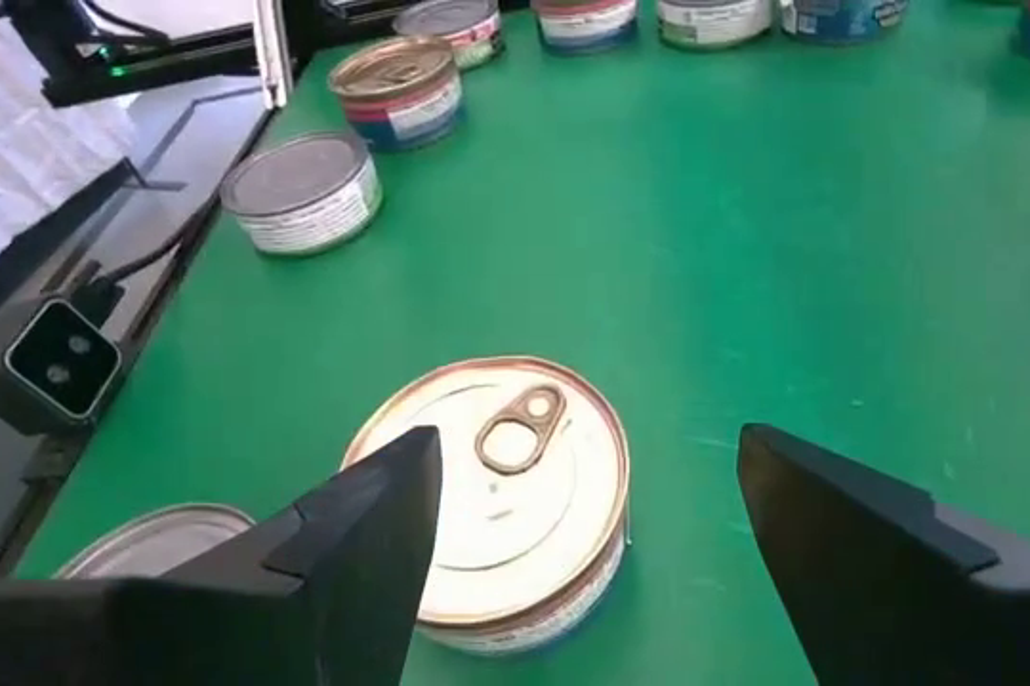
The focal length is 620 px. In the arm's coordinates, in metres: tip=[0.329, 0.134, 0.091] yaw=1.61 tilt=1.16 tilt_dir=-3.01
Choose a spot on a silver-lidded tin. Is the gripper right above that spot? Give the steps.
Silver-lidded tin: at (302, 191)
Going straight down, the gripper lands at: (646, 653)
Gap right in the image ≈ -0.158 m
Gap up in the image ≈ 0.234 m
Image right, in the arm's axes = (cos(yaw), sin(yaw)) = (cos(1.61), sin(1.61)) = (-0.039, 0.999)
Image up, in the arm's axes = (-sin(yaw), cos(yaw)) = (-0.999, -0.039)
Move = gap right · image right + gap up · image up = -0.158 · (-0.039, 0.999) + 0.234 · (-0.999, -0.039) = (-0.228, -0.167) m
New position = tip + move = (0.329, 0.134) + (-0.228, -0.167) = (0.101, -0.033) m
Length of the move = √((-0.228)² + (-0.167)²) = 0.283 m
Lined up (within 0.02 m)? 0.283 ≥ 0.02, so no
